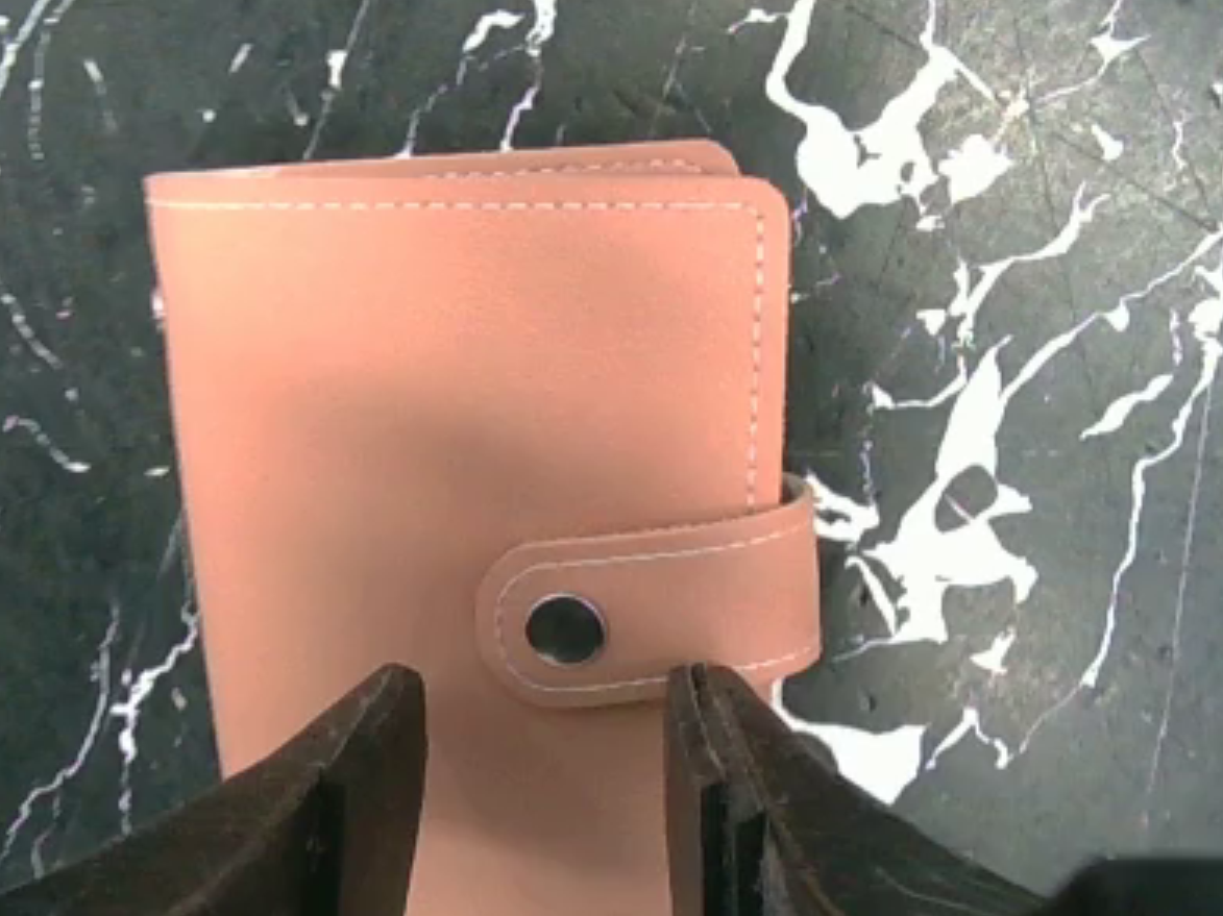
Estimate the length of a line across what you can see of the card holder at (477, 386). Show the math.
True span ≈ 7.8 cm
Edge pixels: (197, 586), (811, 534)
Span in pixels = √((811 − 197)² + (586 − 534)²) = 616 px
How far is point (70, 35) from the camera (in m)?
0.15
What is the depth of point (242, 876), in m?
0.08
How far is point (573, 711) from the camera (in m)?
0.15
